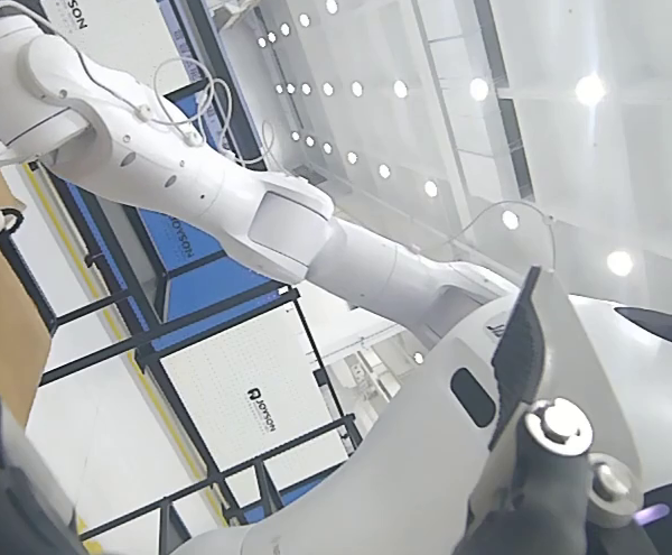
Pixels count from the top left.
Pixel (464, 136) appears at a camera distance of 6.58 m.
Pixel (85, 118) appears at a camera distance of 0.40 m.
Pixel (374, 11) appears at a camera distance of 6.60 m.
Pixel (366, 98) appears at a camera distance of 7.14 m.
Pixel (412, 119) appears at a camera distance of 7.01 m.
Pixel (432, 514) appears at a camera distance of 0.42 m.
